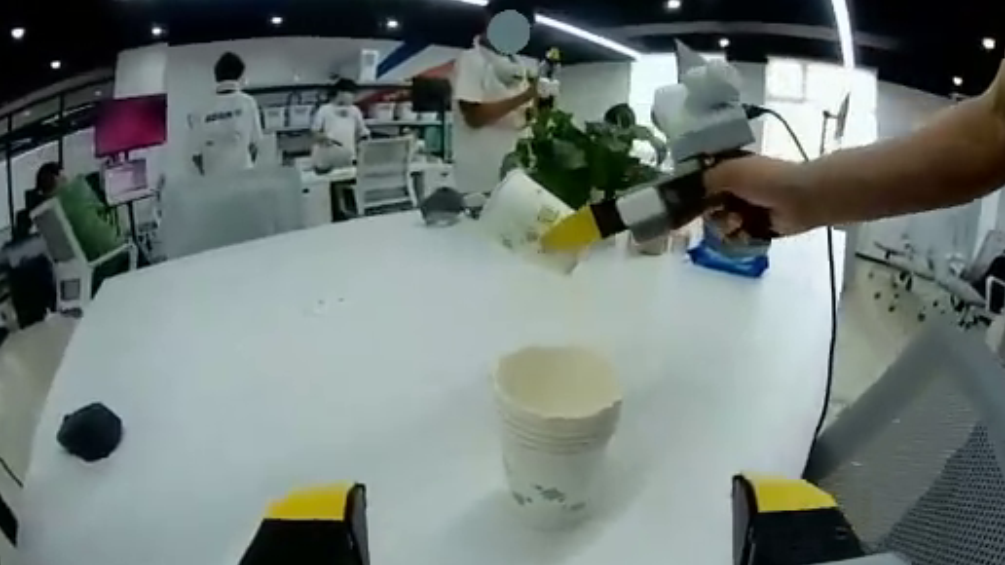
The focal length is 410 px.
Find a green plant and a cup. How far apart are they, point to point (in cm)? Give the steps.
Green plant: pixel (583, 166), depth ≈ 79.1 cm
Cup: pixel (558, 394), depth ≈ 25.2 cm
Offset across the image ≈ 31.5 cm
Depth offset = 79.1 - 25.2 = 53.9 cm
Distance = √(offset across the image² + depth offset²) = √(31.5² + 53.9²) = 62.4 cm
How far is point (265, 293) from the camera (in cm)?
58.2
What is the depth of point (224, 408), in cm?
30.9
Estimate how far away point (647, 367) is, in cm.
44.9
